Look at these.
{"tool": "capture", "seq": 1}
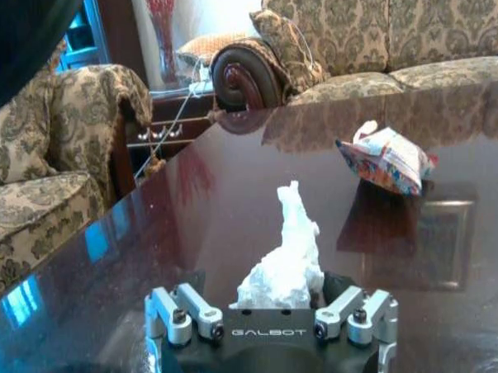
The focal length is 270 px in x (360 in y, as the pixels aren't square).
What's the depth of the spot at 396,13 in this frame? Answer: 147.5 centimetres
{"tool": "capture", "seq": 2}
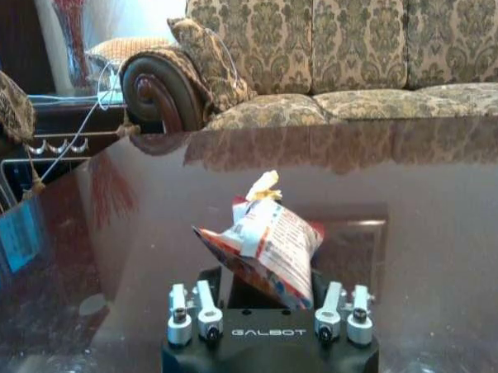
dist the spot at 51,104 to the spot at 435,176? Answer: 151.4 centimetres
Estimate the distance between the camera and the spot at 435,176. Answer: 37.9 centimetres
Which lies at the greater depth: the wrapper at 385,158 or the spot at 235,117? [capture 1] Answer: the spot at 235,117
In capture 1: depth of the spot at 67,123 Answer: 86.9 centimetres
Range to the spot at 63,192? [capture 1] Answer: 71.8 centimetres
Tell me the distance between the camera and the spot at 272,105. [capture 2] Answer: 115.6 centimetres
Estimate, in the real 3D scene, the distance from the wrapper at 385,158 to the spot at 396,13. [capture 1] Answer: 153.5 centimetres
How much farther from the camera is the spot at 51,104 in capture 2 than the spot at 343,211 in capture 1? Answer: 97.9 centimetres
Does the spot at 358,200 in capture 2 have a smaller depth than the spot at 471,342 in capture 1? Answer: no
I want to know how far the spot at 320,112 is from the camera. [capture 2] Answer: 113.3 centimetres
